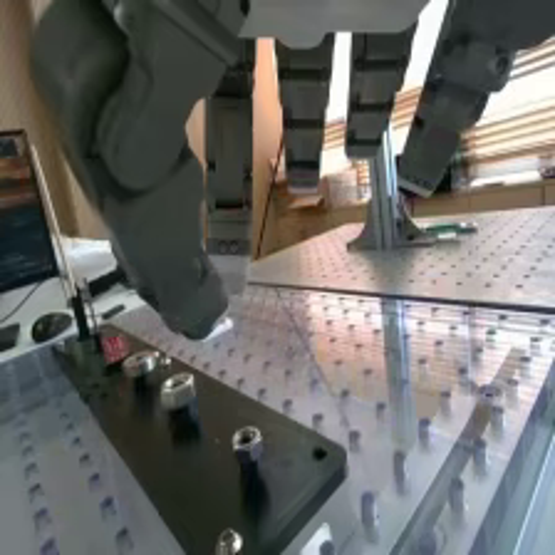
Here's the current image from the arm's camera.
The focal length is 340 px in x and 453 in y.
### What distance is the smaller nut at x=246, y=442 from the camera at?
The camera is 151 millimetres from the smaller nut at x=246, y=442.

### The spot at pixel x=330, y=167 is further than the spot at pixel x=226, y=410 by how much?
Estimated 3068 millimetres.

### Looking at this photo, what's the depth of the spot at pixel x=496, y=157?
The spot at pixel x=496, y=157 sits about 2248 millimetres away.

### How much distance separates the camera from the black plate at x=199, y=464?
Around 162 millimetres.

### Which has the larger distance to the camera, the spot at pixel x=95, y=251 or the spot at pixel x=447, y=226?
The farther one is the spot at pixel x=95, y=251.

### Could you estimate how far the spot at pixel x=78, y=281 is from the camera?
1070 millimetres, roughly.

### Estimate depth: the spot at pixel x=315, y=496.
It's roughly 134 millimetres from the lens.

